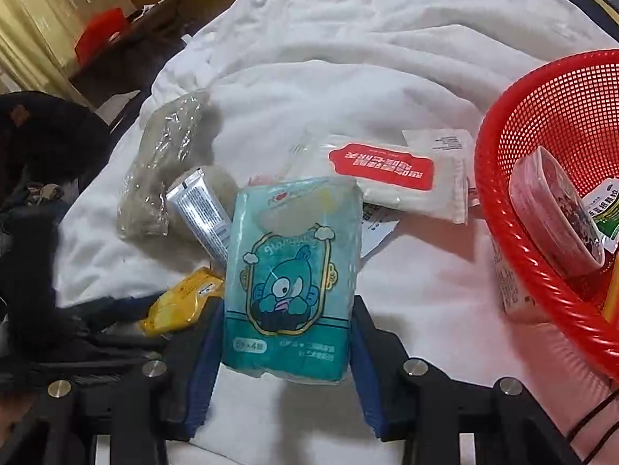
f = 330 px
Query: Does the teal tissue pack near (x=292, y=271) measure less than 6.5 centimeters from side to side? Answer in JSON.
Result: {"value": true}
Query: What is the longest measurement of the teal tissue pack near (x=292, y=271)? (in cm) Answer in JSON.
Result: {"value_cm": 7.5}
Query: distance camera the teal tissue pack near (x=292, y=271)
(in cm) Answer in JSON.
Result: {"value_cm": 11.4}
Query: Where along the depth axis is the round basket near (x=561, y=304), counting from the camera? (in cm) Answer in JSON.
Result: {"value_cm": 10.6}
